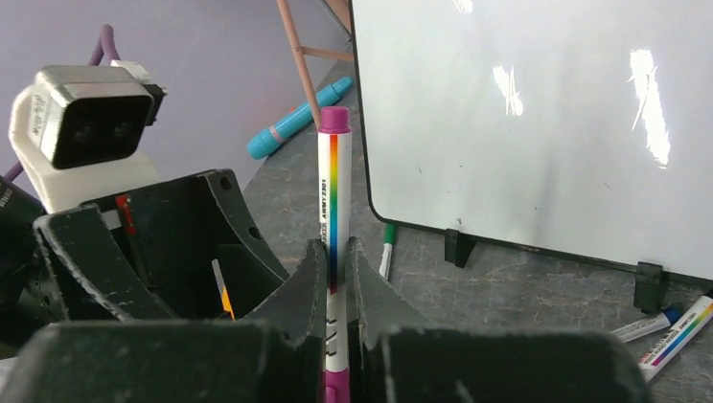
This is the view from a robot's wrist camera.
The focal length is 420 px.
The marker at x=333, y=189 is at a depth of 12.9 cm.
By my estimate, point x=667, y=76 is 24.4 cm from the camera.
Relative to the camera, point x=584, y=145 sits at a depth of 28.9 cm.
